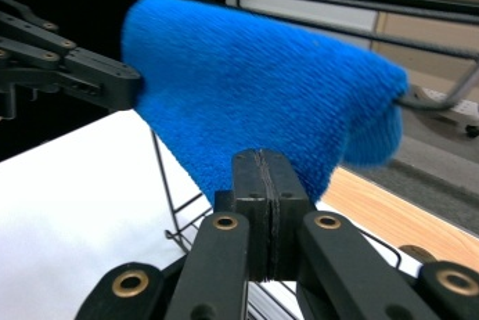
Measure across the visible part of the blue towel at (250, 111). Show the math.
True span: about 14.4 cm
Edges: (143, 90), (399, 141)
Apparent span = sqrt((399 - 143)^2 + (141 - 90)^2) = 261 px
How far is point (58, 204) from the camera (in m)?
0.426
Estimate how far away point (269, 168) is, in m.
0.095
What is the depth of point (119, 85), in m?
0.171
